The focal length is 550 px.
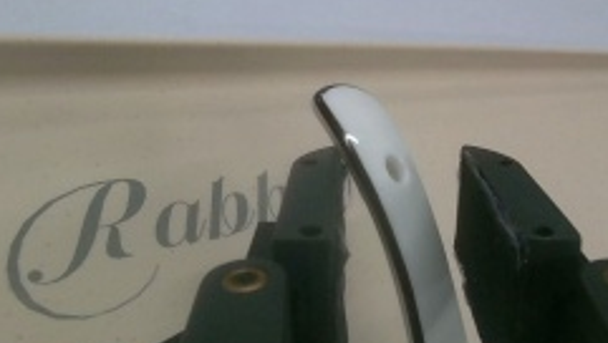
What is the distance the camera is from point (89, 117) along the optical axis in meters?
0.138

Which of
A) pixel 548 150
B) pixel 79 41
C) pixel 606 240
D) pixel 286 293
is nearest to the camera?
pixel 286 293

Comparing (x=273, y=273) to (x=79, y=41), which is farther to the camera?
(x=79, y=41)

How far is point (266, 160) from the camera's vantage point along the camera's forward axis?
0.153m

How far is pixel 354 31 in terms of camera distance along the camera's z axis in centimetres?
21.5

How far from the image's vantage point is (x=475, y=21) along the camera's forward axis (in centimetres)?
26.9

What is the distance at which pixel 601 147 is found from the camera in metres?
0.244

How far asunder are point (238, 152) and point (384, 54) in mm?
76

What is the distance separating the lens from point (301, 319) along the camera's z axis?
7.5cm

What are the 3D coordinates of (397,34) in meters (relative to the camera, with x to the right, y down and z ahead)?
(0.040, -0.058, 0.229)

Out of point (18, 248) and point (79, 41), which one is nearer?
point (18, 248)

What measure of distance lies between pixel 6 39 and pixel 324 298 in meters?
0.102

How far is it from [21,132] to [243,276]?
83 mm

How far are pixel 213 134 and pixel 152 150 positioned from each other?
0.058ft

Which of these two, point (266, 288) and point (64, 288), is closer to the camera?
point (266, 288)

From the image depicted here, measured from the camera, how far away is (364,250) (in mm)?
149

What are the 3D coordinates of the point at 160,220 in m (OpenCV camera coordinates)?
(-0.033, 0.011, 0.130)

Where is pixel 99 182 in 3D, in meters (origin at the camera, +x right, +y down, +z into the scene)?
(-0.046, 0.003, 0.129)

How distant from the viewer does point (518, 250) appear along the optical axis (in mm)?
73

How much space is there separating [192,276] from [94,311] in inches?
0.85

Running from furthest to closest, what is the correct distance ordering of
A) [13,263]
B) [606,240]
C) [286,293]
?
[606,240] → [13,263] → [286,293]

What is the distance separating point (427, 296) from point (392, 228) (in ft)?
0.038

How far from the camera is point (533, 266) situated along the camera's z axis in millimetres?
71
